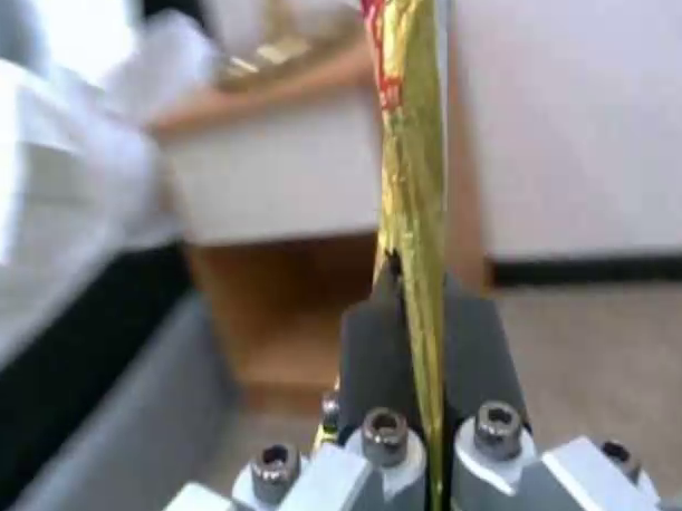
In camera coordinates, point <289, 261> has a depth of one hundred twelve centimetres.
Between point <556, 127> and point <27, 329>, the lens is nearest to point <27, 329>.
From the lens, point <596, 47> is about eighty-three centimetres away.
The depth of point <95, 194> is seventy-five centimetres.
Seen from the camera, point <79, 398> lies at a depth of seventy-eight centimetres.
